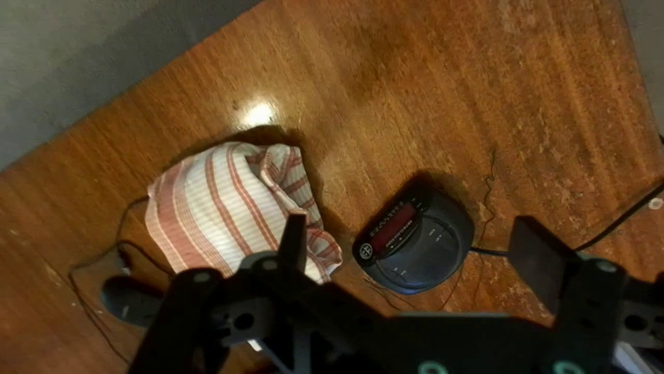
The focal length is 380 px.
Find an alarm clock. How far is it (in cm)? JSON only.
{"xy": [415, 244], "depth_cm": 42.9}
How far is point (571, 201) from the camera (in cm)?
44.8
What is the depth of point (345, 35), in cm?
40.5
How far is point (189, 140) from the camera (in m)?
0.459
